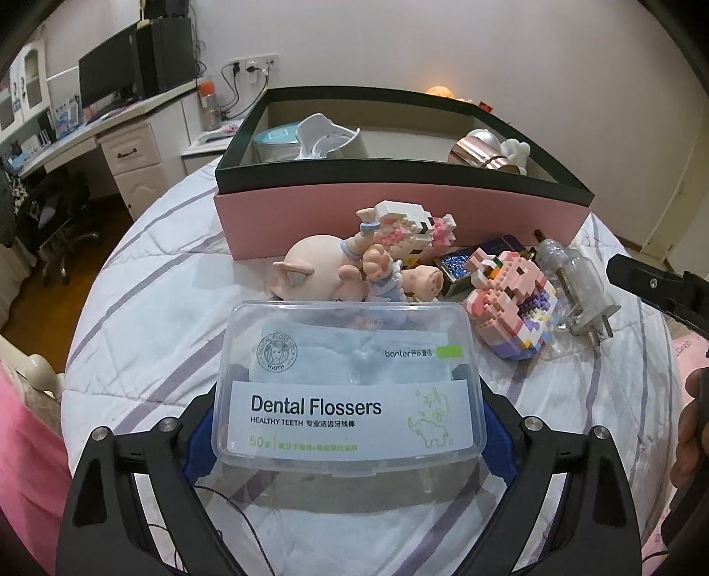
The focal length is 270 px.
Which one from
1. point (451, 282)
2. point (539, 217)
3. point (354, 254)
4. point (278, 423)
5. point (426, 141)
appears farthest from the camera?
point (426, 141)

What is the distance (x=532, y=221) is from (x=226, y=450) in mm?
220

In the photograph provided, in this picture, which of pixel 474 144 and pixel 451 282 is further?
pixel 474 144

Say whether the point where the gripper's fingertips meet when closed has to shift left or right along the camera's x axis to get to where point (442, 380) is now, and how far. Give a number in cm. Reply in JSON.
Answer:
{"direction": "right", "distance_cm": 3.0}

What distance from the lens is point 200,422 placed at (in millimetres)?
71

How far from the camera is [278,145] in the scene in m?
0.179

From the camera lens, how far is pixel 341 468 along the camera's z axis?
6.5cm

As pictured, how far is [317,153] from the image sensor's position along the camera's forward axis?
168mm

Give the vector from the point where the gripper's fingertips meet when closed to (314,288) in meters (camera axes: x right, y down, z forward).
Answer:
(-0.013, -0.036, -0.020)

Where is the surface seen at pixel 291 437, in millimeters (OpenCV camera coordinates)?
(-16, 42, 69)

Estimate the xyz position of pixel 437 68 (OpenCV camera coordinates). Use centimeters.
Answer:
(41.9, -105.0, 91.1)

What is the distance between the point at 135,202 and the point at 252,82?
77.6 centimetres

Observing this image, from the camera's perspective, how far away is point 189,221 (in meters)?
0.173

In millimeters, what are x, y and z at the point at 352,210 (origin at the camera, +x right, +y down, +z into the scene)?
(3, -43, 141)

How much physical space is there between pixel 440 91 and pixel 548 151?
0.844 m

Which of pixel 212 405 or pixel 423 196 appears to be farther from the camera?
pixel 423 196

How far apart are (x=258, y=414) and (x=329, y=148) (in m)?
0.168

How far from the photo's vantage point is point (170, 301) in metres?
0.129

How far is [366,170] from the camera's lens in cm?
12.5

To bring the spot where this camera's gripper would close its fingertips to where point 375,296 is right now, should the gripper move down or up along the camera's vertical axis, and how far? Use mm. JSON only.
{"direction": "up", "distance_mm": 33}

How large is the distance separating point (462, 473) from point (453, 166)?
14.8 cm

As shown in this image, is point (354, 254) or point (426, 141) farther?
point (426, 141)

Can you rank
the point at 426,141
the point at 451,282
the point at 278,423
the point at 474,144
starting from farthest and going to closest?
1. the point at 426,141
2. the point at 474,144
3. the point at 451,282
4. the point at 278,423

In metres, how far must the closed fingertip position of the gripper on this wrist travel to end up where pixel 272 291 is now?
0.053

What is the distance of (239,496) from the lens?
7.6cm

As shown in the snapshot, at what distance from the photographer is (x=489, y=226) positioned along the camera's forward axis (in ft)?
0.531

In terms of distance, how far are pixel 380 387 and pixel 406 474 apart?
0.146 feet
